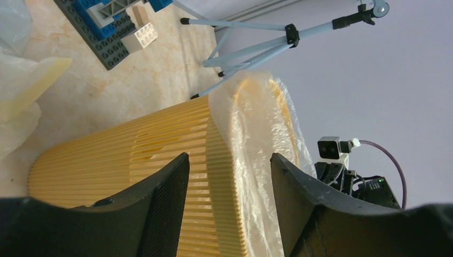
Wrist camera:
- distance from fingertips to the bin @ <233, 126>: 1.2 in
